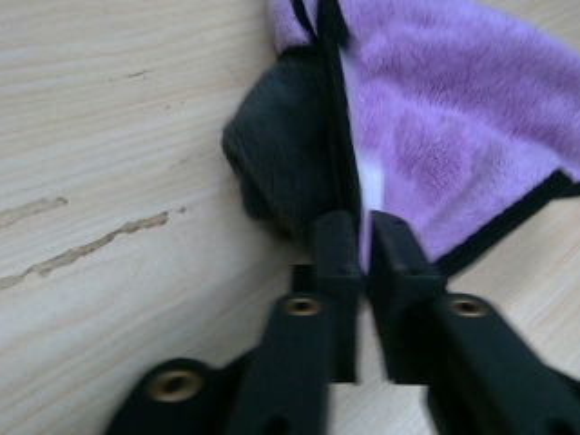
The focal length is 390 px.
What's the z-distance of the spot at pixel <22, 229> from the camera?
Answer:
approx. 15.0 cm
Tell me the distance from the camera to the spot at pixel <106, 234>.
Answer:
approx. 15.4 cm
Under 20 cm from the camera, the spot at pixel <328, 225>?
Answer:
yes
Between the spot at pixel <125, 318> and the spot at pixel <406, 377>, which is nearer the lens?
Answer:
the spot at pixel <406, 377>
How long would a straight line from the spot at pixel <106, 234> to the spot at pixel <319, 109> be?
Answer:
approx. 10.0 cm
